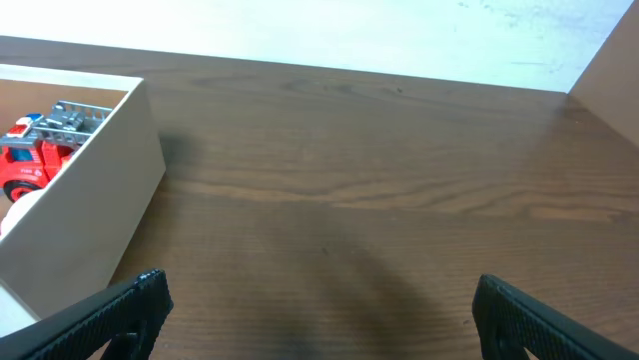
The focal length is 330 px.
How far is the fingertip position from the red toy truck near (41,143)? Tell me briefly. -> Distance is 271 mm.
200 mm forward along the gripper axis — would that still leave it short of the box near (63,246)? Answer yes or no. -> No
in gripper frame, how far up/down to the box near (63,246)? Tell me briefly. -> Go 43 mm down.
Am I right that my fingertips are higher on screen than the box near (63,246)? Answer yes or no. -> No.
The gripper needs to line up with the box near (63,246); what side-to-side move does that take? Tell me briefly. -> That's 148 mm to the left.
